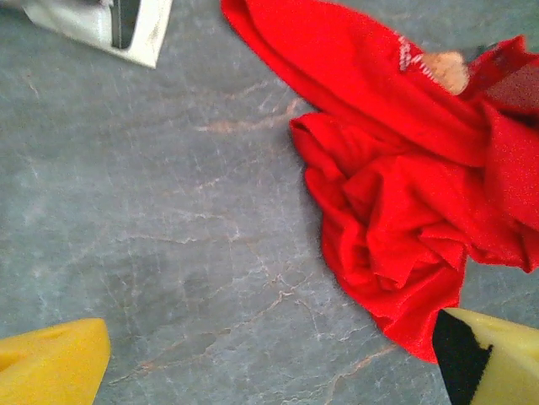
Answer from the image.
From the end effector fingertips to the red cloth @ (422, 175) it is 23.8 cm.
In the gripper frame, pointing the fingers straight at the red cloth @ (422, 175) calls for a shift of 13.0 cm to the right and 2.9 cm down.
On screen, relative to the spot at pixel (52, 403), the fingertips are higher.
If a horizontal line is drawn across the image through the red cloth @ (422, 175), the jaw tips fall below it.
